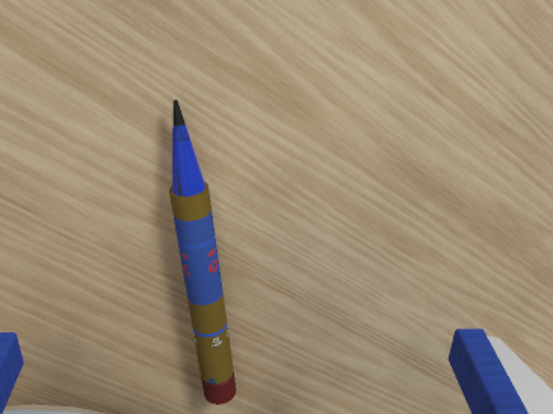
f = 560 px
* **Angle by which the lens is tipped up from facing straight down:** 31°
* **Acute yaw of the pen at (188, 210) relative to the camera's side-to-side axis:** 86°
